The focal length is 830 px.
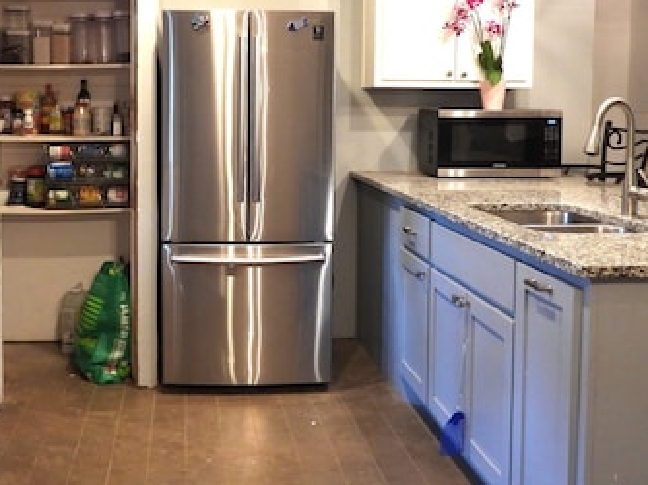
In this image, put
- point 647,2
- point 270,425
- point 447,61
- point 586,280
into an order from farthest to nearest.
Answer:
point 647,2 → point 447,61 → point 270,425 → point 586,280

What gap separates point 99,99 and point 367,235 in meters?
1.49

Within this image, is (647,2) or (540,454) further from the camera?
(647,2)

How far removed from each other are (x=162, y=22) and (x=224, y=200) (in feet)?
2.67

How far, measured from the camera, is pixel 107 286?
12.1 ft

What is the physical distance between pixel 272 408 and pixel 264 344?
0.28 metres

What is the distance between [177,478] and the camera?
2.83 meters

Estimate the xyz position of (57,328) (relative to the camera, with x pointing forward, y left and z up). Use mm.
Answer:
(4146, 1358, -440)

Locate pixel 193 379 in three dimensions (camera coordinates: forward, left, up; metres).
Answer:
(3.61, 0.57, -0.59)

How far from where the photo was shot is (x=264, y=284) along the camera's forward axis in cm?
358

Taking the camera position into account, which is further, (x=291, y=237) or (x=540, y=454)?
(x=291, y=237)

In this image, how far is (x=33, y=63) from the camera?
383 centimetres

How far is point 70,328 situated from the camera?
13.4 feet

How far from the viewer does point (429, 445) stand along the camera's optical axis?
10.5 ft

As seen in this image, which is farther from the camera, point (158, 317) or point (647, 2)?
point (647, 2)

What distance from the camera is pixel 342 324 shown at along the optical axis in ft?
14.6

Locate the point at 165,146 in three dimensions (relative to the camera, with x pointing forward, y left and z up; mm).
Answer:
(3425, 669, 405)

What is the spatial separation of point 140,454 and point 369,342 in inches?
60.2

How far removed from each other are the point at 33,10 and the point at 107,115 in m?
0.63

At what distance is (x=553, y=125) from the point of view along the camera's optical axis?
3.91 meters

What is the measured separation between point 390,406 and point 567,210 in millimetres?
1124

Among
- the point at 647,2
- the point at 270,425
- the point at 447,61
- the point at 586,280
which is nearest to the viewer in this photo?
the point at 586,280

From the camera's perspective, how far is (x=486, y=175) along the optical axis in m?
3.92
